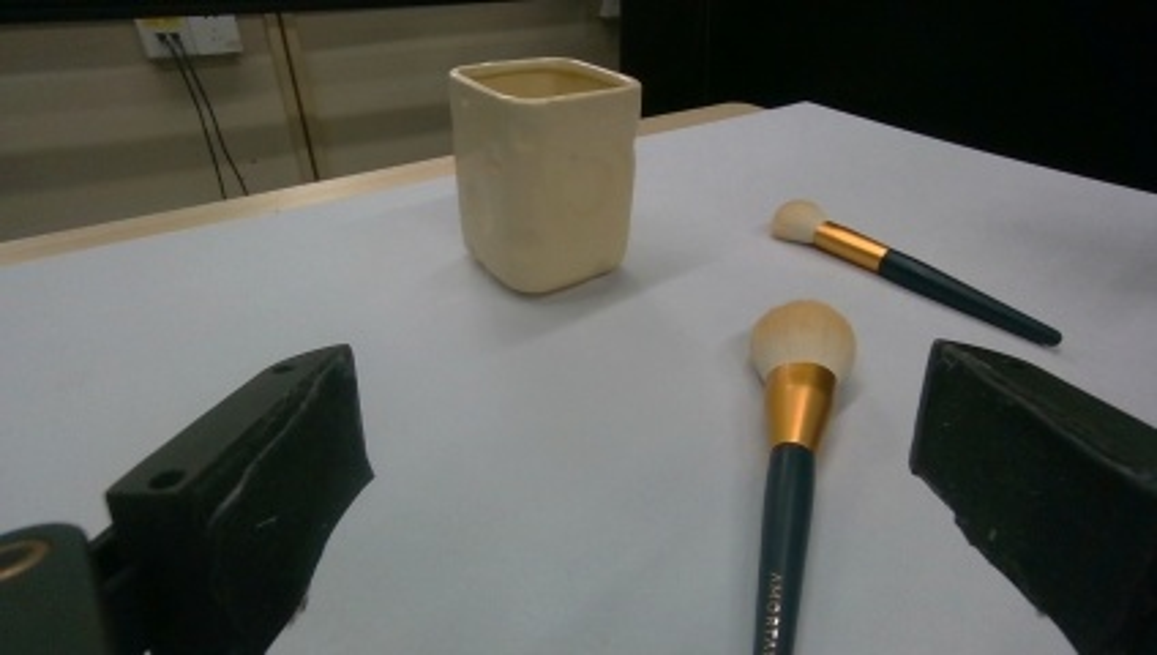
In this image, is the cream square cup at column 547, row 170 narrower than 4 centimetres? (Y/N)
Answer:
N.
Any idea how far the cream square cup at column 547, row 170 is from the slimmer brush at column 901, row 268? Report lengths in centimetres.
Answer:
22.2 centimetres.
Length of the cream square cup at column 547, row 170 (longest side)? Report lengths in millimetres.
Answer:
138 millimetres.
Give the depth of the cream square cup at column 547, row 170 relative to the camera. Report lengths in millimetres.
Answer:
286 millimetres.
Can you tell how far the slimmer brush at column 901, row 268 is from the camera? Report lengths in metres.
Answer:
0.352 metres.
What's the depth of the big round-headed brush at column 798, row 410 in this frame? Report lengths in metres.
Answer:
0.233 metres.
